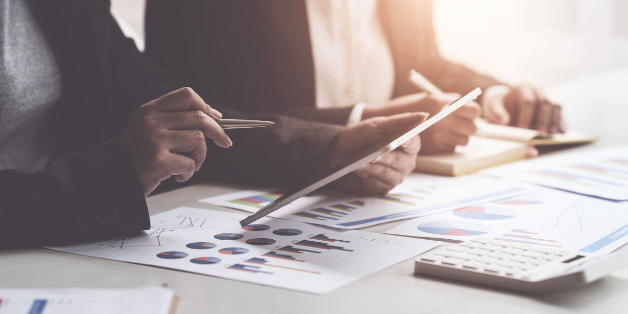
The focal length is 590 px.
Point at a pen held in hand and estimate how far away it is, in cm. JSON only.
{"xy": [243, 123], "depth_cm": 52.6}
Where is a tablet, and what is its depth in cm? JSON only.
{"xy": [358, 159], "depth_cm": 49.3}
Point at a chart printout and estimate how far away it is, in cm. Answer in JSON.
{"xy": [258, 251], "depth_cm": 45.6}
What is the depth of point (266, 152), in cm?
69.3
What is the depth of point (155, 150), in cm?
50.0
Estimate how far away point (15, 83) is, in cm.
63.0
